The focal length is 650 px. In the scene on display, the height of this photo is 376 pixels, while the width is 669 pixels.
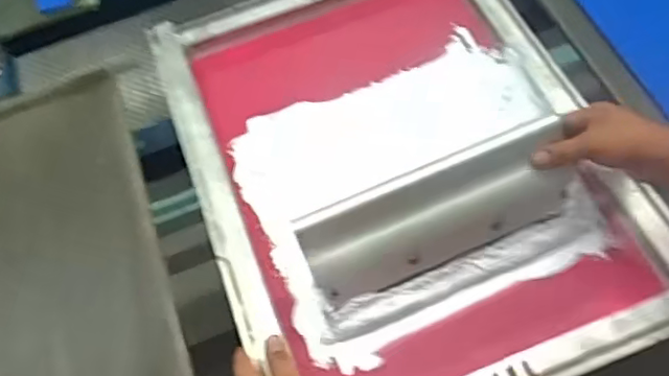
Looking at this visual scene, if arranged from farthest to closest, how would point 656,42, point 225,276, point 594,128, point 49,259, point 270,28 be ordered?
1. point 656,42
2. point 270,28
3. point 49,259
4. point 225,276
5. point 594,128

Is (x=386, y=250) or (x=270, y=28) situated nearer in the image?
(x=386, y=250)

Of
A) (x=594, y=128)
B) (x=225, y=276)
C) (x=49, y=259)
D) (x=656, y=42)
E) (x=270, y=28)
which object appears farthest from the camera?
(x=656, y=42)

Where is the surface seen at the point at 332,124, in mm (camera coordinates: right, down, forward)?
(-2, -84, 861)

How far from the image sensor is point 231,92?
0.899 meters

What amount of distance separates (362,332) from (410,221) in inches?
5.18

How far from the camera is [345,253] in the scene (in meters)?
0.662

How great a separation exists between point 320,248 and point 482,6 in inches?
16.93

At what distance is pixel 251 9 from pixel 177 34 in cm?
11.0

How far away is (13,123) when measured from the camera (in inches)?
35.34

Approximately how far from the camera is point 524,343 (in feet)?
2.106

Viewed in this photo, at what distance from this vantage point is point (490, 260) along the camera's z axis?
704mm

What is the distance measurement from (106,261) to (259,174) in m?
0.235

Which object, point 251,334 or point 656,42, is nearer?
point 251,334

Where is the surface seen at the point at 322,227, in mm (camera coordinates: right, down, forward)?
(-12, 39, 654)

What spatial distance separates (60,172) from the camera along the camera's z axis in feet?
2.822

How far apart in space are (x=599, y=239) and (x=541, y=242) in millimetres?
73

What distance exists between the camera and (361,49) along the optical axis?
0.906 m

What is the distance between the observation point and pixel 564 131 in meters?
0.671

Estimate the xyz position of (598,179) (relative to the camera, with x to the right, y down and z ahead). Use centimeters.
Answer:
(30.5, -1.0, 75.4)

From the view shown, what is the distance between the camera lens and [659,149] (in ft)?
1.997

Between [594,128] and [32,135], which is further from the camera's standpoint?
[32,135]

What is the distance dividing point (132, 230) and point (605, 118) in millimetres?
590
